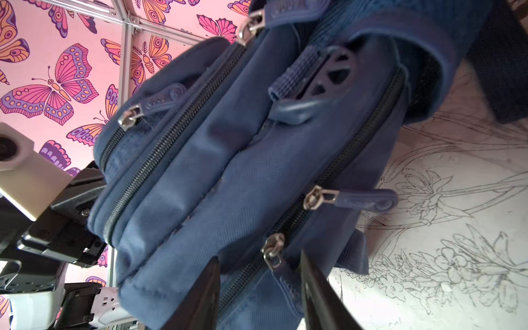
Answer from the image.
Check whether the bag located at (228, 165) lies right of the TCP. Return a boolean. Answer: False
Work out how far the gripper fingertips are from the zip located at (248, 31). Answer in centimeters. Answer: 12.4 centimeters.
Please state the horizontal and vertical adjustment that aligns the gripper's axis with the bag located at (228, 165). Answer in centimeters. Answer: 1.5 centimeters left, 4.1 centimeters up.
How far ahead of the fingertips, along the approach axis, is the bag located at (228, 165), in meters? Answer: 0.025 meters.
